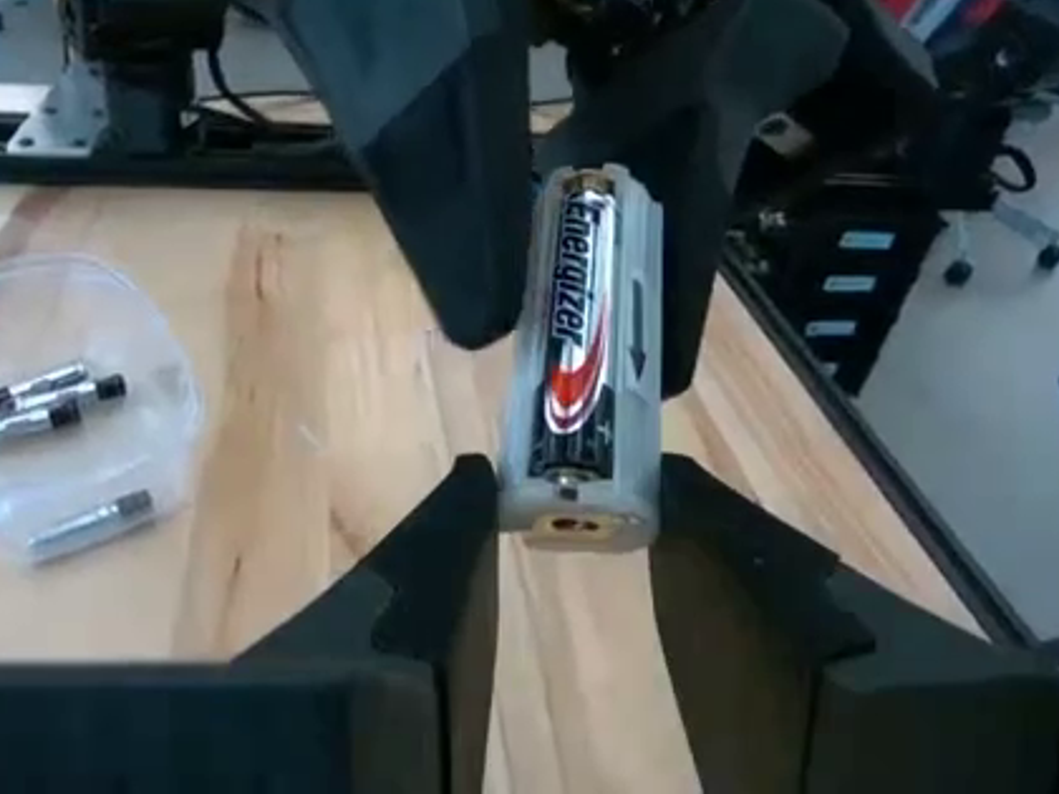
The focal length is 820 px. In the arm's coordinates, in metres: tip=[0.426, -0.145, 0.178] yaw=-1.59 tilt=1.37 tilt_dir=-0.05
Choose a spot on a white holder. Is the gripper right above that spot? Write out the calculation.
White holder: pixel (573, 500)
Spot straight below the gripper: (574, 489)
Offset right in the picture ≈ -0.002 m
Offset up in the picture ≈ -0.010 m
Picture right, in the arm's axes = (cos(yaw), sin(yaw)) = (cos(-1.59), sin(-1.59)) = (-0.019, -1.000)
Picture up, in the arm's axes = (-sin(yaw), cos(yaw)) = (1.000, -0.019)
Move = offset right · picture right + offset up · picture up = -0.002 · (-0.019, -1.000) + (-0.010) · (1.000, -0.019) = (-0.010, 0.002) m
Goal = tip + move = (0.426, -0.145) + (-0.010, 0.002) = (0.416, -0.143) m
Length of the move = √((-0.010)² + 0.002²) = 0.010 m
Lined up (within 0.02 m)? 0.010 < 0.02, so yes
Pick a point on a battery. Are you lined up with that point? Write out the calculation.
Battery: pixel (586, 328)
Spot straight below the gripper: (574, 489)
Offset right in the picture ≈ -0.001 m
Offset up in the picture ≈ 0.011 m
Picture right, in the arm's axes = (cos(yaw), sin(yaw)) = (cos(-1.59), sin(-1.59)) = (-0.019, -1.000)
Picture up, in the arm's axes = (-sin(yaw), cos(yaw)) = (1.000, -0.019)
Move = offset right · picture right + offset up · picture up = -0.001 · (-0.019, -1.000) + 0.011 · (1.000, -0.019) = (0.011, 0.001) m
Goal = tip + move = (0.426, -0.145) + (0.011, 0.001) = (0.437, -0.144) m
Length of the move = √(0.011² + 0.001²) = 0.011 m
Lined up (within 0.02 m)? 0.011 < 0.02, so yes
